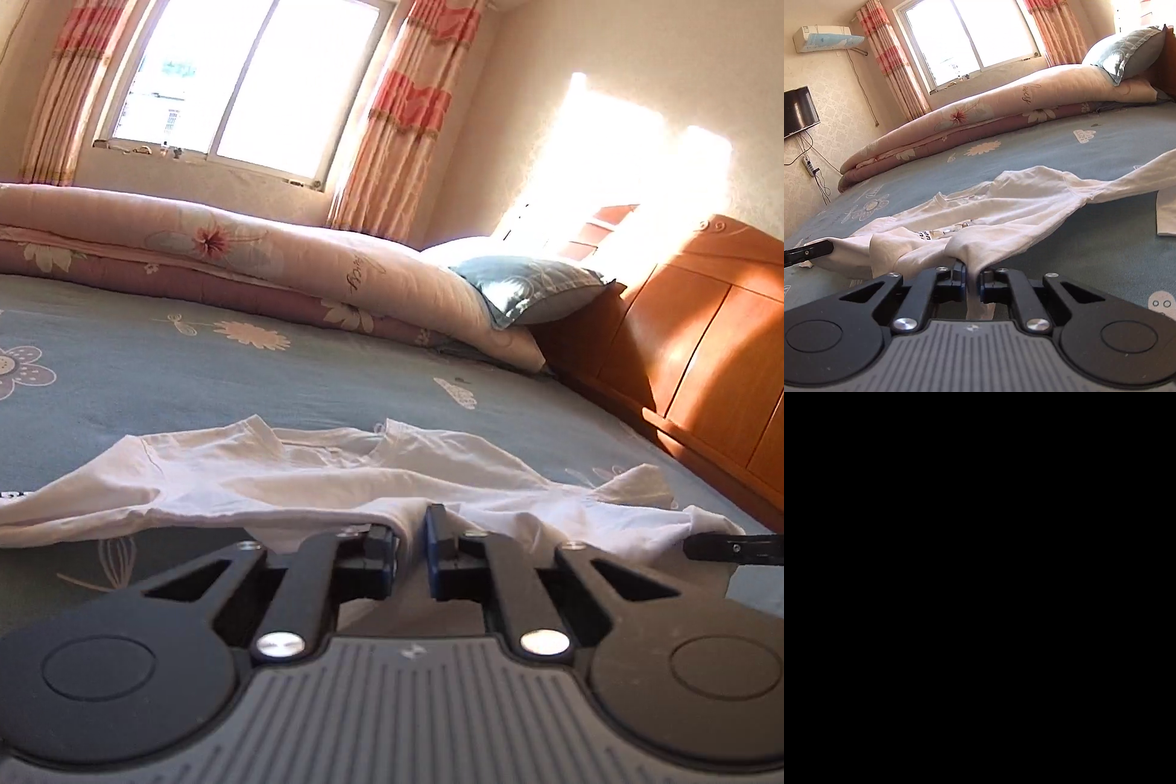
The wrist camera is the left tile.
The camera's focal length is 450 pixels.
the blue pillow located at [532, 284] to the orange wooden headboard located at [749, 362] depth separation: 0.37 meters
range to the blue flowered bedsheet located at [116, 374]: 0.48 meters
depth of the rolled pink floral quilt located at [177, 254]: 0.84 meters
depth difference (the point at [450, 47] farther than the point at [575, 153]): 0.51 meters
